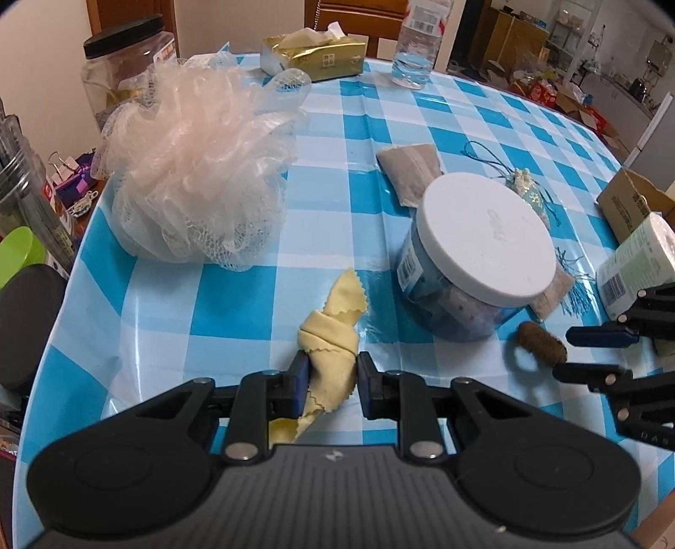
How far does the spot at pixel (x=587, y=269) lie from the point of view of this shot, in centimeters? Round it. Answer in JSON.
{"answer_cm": 26}
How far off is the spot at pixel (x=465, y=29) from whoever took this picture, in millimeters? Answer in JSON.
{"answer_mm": 2536}
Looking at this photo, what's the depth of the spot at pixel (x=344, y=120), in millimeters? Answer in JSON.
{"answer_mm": 330}
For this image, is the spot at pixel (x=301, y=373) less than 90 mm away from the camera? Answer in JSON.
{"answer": false}
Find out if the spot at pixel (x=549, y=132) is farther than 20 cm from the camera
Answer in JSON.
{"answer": true}
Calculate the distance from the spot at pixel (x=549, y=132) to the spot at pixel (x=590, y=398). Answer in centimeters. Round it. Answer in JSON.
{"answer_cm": 48}
